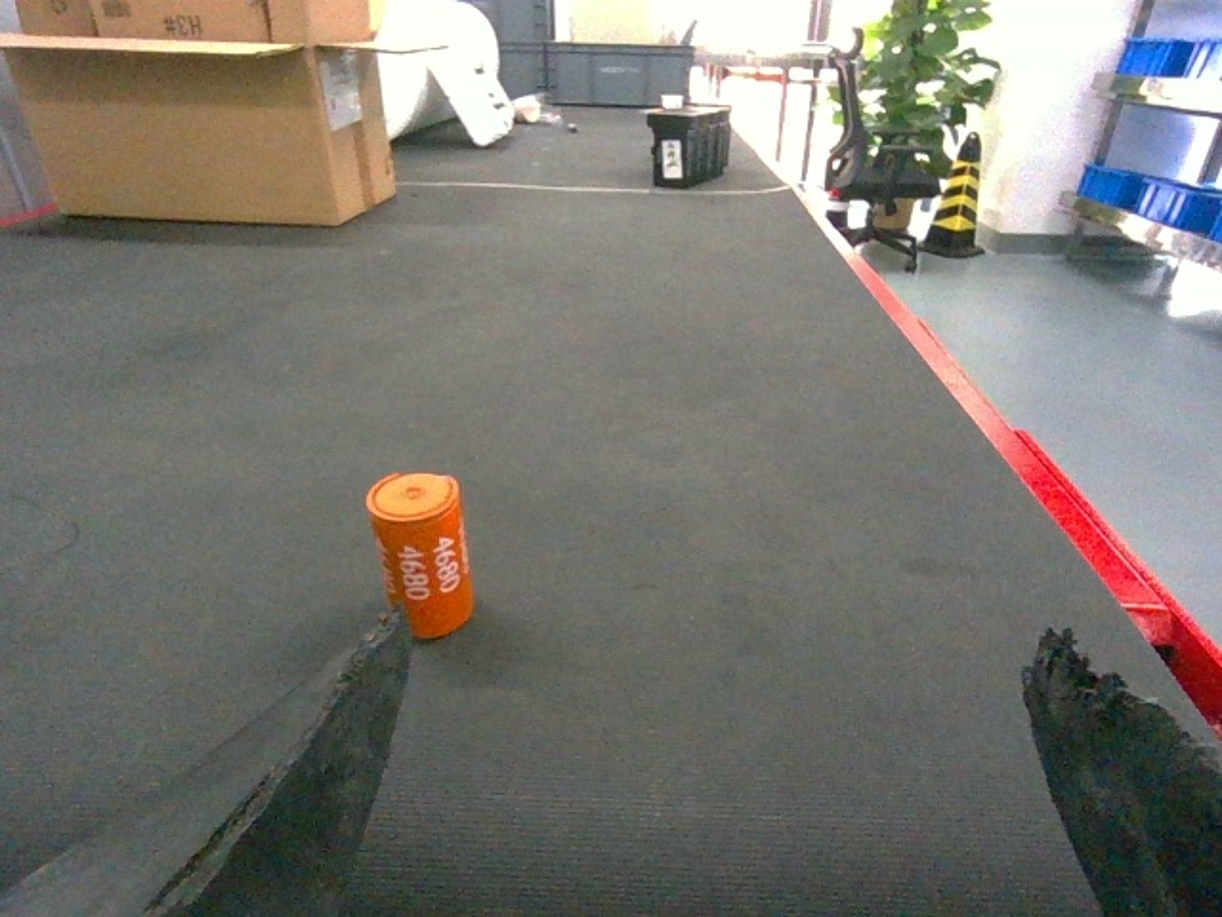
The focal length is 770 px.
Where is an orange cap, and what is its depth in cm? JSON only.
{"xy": [424, 554], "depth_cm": 37.6}
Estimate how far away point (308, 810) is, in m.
0.07
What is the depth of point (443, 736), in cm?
35.5
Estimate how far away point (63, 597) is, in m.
0.43
